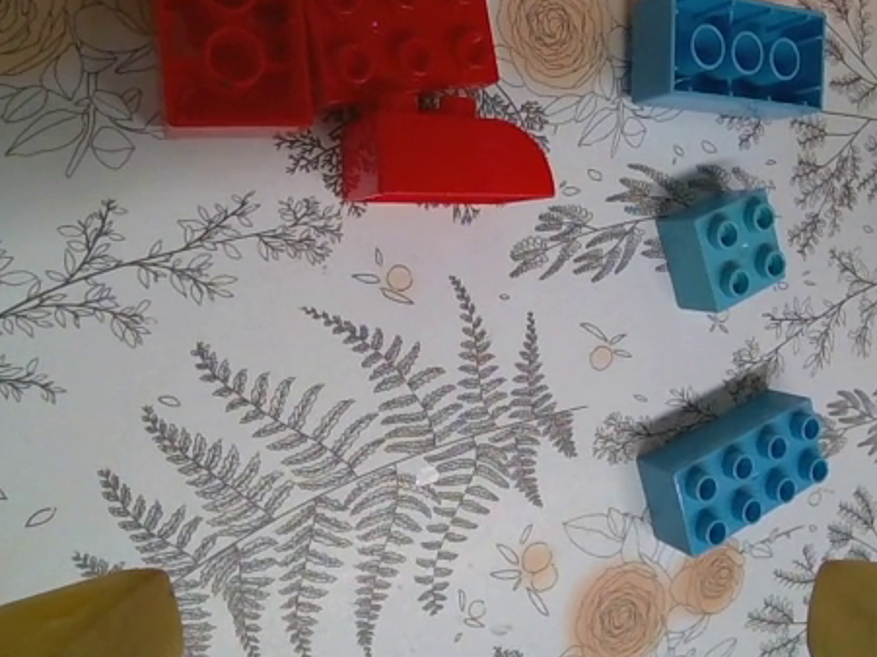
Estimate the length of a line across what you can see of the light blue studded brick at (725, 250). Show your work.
Real size ≈ 3.7 cm
Edge pixels: (667, 266), (776, 237)
Size in pixels = √((776 − 667)² + (266 − 237)²) = 113 px
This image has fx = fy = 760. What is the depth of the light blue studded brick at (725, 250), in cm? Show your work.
Distance = focal length × real size ÷ size in pixels = 760 × 3.7 ÷ 113 = 24.9 cm
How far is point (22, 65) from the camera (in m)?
0.17
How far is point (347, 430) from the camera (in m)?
0.21
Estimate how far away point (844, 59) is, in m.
0.28
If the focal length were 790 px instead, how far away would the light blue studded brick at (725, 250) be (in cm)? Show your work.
Distance = focal length × real size ÷ size in pixels = 790 × 3.7 ÷ 113 = 25.9 cm
